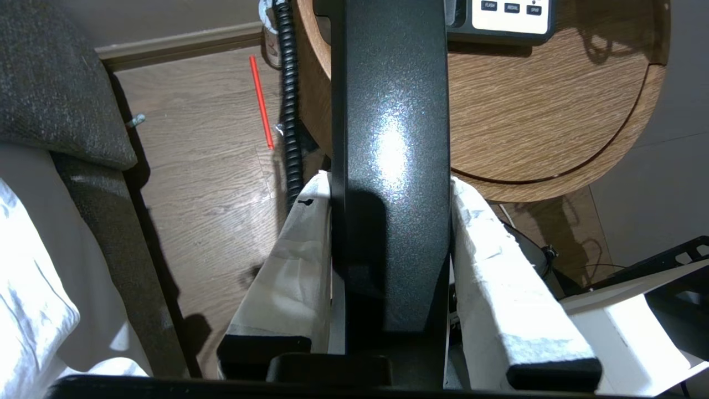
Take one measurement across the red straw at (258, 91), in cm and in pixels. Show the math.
Real size ≈ 23.6 cm
Endpoints: (251, 55), (271, 149)
Size in pixels = √((271 - 251)² + (149 - 55)²) = 96 px
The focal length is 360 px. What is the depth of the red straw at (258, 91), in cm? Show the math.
Depth = focal length × real size / size in pixels = 360 × 23.6 / 96 = 88.5 cm
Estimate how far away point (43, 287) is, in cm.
28.6
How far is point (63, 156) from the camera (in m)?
0.48
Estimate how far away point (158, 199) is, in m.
0.80
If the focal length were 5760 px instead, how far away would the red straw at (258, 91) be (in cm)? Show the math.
Depth = focal length × real size / size in pixels = 5760 × 23.6 / 96 = 1416.0 cm
